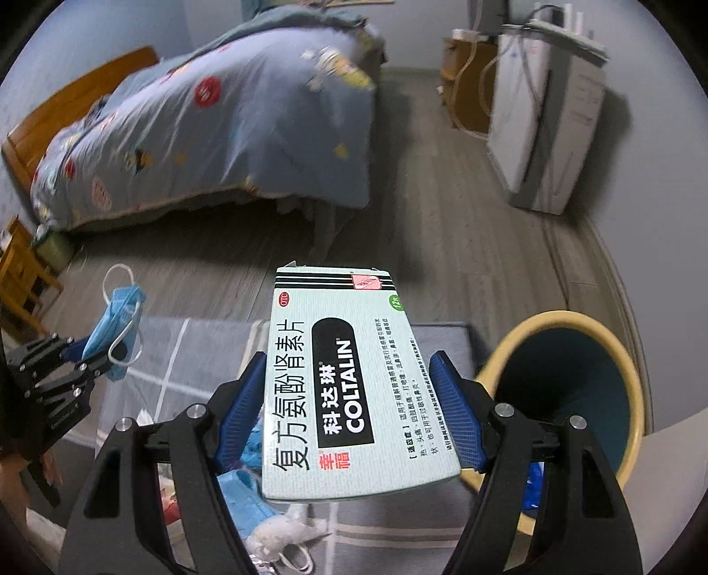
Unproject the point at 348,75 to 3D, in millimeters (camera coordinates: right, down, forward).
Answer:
(-5, -387, 380)

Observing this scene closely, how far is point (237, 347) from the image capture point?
317mm

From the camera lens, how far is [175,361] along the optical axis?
310 mm

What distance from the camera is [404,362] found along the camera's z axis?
115 millimetres

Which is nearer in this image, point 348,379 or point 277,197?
point 348,379

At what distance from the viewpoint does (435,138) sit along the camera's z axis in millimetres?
1086

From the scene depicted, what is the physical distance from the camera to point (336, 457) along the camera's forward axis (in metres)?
0.081

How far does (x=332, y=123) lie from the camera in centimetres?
43.0

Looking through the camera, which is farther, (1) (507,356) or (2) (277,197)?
(2) (277,197)

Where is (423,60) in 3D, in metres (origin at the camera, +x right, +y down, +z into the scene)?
(0.755, -2.365, 1.993)

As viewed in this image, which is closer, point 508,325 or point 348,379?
point 348,379

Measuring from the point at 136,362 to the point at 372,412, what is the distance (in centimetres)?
40.4

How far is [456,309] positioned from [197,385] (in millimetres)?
522

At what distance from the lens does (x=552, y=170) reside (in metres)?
0.617

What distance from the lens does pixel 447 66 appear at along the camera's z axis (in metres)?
1.077

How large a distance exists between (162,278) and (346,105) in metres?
0.740

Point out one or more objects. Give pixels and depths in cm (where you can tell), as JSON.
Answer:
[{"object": "pale green medicine box", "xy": [345, 380], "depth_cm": 10.6}, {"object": "yellow-rimmed trash bin", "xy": [620, 354]}]

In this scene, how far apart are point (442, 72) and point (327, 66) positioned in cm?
129.3
